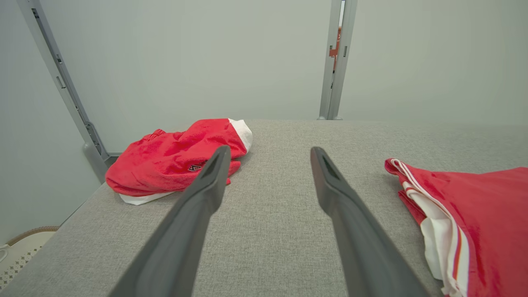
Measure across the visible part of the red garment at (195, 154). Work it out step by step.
True span ≈ 21.0 cm
Edges: (106, 174), (251, 142)
Apparent span = √((251 - 106)² + (174 - 142)²) = 148 px
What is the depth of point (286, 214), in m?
0.242
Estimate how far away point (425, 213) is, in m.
0.216
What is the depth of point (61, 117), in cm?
56.5
